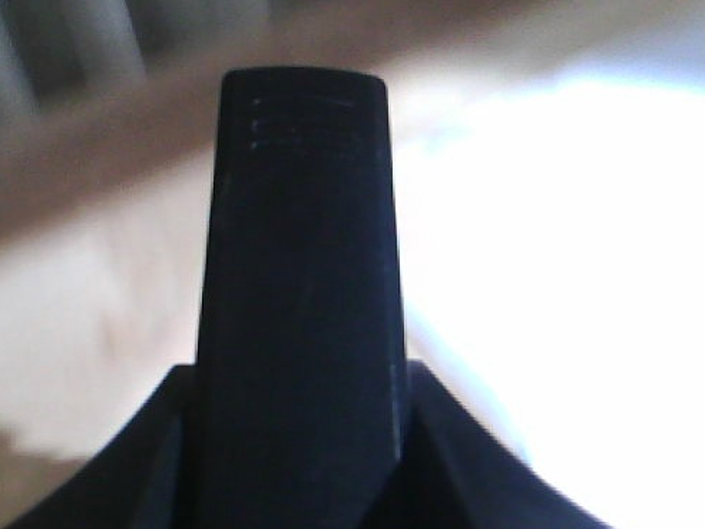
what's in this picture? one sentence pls A long black object stands upright in front of the camera between dark gripper fingers, against a blurry, partly overexposed background.
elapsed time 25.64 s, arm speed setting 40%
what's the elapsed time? 25.64 s
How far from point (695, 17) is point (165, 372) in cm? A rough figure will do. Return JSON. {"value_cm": 35}
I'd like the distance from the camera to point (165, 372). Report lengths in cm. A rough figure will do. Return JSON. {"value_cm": 27}
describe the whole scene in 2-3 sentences A dark, elongated object with a smooth face and some faint marks near its top fills the middle of the view, with a dark gripper finger on either side at the bottom. The background is out of focus, with pale pinkish and brown areas on the left and a blown-out white area on the right. Some grey vertical stripes show at the top left.
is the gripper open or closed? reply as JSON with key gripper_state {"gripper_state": "closed around an object"}
